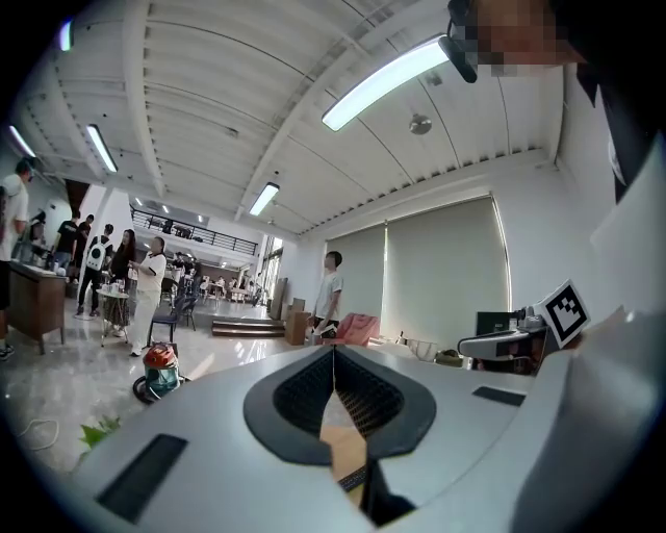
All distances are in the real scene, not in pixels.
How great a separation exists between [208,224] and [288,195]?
9.270 ft

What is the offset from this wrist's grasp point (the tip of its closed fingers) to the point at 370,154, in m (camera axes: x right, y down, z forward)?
(0.497, -1.534, 1.629)

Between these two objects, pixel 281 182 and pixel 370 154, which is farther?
pixel 281 182

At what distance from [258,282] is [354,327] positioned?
3416mm

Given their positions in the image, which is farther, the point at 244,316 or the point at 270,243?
the point at 270,243

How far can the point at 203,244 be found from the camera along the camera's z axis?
3.66 meters

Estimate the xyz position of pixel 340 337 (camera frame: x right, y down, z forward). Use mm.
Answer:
(148, 1135, 2477)

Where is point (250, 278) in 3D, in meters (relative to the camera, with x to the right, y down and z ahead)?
(-2.538, 0.290, 4.587)

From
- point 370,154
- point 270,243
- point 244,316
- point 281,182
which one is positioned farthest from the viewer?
point 270,243

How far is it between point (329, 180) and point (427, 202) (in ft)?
5.18

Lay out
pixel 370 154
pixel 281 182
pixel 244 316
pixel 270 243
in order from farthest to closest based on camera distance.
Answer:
pixel 270 243 > pixel 244 316 > pixel 281 182 > pixel 370 154

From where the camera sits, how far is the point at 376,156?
5.780 feet

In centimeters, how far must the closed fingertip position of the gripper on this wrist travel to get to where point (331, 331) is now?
180.7

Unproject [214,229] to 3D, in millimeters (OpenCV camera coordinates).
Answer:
(-3315, -1128, 3807)

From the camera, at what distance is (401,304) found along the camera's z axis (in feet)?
7.49

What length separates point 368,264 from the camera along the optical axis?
2909 millimetres

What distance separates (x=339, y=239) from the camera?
12.178 ft

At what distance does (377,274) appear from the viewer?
8.960ft

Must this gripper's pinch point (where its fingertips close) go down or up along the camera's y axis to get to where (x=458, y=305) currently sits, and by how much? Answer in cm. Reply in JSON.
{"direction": "down", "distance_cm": 41.3}

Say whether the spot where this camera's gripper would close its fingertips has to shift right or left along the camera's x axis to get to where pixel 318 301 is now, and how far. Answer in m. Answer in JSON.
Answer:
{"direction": "left", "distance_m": 0.171}

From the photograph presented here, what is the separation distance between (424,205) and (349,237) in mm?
1704

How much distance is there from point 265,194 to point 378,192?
184.4 cm

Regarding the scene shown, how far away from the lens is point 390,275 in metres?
2.53

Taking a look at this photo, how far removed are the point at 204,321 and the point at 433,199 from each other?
200.50 inches

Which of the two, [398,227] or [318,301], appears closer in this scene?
[318,301]

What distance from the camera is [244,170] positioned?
2083 mm

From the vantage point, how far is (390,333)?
7.448ft
